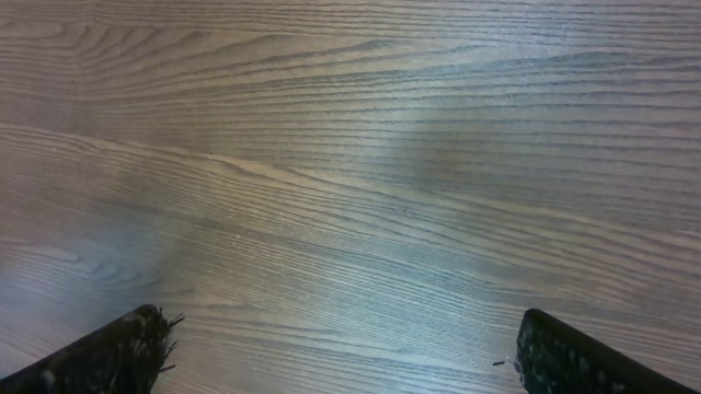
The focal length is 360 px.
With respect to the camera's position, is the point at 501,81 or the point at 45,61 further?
the point at 45,61

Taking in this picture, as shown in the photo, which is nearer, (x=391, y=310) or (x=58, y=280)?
(x=391, y=310)

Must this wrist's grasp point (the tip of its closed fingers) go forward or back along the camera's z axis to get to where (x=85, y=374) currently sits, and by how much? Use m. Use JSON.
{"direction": "back", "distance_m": 0.031}

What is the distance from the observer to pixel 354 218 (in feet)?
1.101

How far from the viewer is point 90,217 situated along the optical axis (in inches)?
17.49

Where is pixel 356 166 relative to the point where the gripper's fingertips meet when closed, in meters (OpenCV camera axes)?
(0.008, -0.060, 0.229)

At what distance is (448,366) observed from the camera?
339 mm

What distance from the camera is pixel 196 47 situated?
0.348m

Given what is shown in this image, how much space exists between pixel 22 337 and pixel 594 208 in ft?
2.552

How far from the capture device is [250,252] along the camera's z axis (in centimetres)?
38.1

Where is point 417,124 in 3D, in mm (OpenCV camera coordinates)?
(59, -60, 300)

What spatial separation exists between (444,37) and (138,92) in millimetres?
318

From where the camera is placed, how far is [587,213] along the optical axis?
0.903ft

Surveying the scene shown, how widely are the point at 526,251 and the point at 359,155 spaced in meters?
0.163

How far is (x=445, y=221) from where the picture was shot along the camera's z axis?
0.310 metres

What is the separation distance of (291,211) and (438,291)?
15.9 centimetres

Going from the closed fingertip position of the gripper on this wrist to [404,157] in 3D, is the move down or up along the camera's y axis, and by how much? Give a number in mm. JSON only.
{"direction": "up", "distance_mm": 68}

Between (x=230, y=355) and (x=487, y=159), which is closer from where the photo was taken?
(x=487, y=159)

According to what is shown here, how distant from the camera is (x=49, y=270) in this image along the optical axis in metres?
0.492

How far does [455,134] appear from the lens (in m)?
0.293

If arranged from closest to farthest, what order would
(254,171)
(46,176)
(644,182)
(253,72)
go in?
(644,182), (253,72), (254,171), (46,176)

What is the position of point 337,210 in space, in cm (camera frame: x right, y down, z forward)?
(-0.9, 1.5, 33.9)

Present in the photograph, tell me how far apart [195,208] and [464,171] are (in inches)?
11.15

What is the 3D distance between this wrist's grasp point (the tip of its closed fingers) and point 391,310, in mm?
265

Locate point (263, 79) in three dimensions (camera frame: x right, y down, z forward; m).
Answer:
(-0.079, -0.109, 0.333)

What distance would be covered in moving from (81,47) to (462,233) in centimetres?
45.0

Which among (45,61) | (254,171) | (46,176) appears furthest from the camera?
(46,176)
